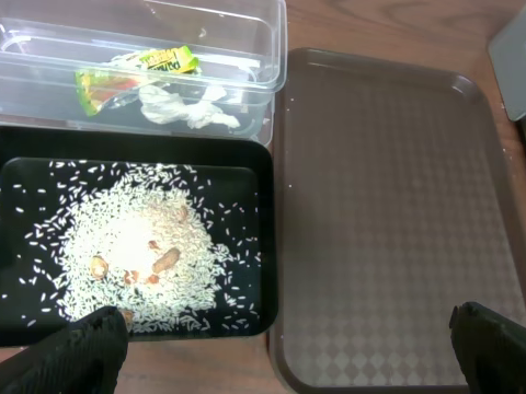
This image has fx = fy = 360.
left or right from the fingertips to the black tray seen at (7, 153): Left
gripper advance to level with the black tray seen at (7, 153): 25.2 centimetres
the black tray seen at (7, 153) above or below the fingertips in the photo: Above
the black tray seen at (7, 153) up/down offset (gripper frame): 3.9 centimetres down
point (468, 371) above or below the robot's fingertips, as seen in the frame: Below
